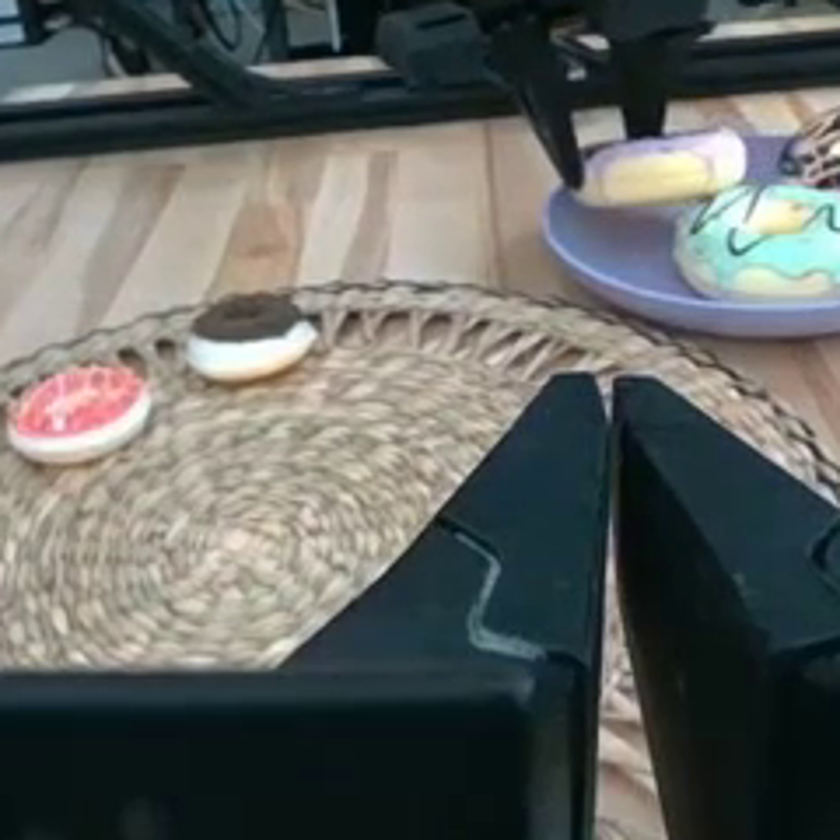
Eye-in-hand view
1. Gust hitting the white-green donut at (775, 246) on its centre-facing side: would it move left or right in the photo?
Right
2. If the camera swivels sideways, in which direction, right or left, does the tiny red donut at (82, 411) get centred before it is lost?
Left
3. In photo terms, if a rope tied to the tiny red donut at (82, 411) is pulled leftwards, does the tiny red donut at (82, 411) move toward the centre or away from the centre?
Away from the centre
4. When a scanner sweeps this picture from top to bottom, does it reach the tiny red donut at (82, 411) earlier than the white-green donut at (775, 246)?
No
